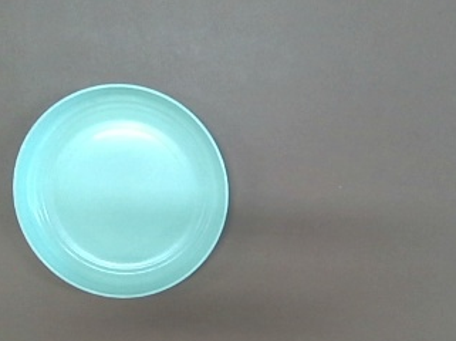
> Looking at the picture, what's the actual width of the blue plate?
0.198 m
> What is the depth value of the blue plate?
0.527 m
